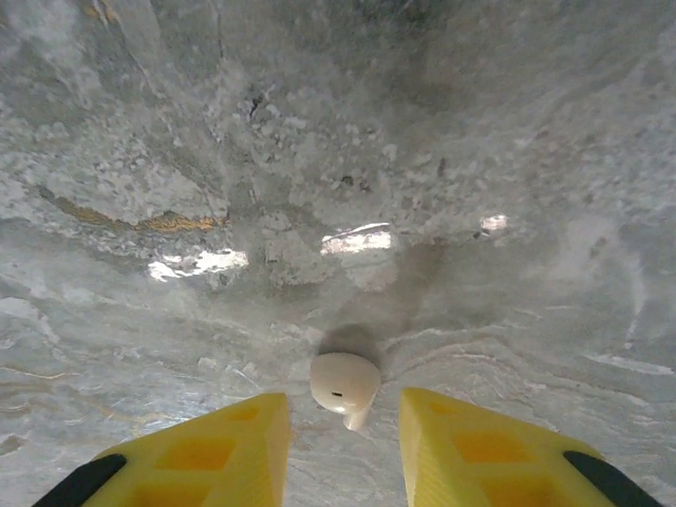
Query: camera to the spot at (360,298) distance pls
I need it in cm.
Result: 9.9
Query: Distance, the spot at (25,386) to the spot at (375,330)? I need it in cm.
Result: 10.8
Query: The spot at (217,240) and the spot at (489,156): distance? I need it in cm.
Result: 5.9
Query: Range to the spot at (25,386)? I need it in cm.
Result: 12.4
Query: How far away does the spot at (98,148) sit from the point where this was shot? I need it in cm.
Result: 8.0
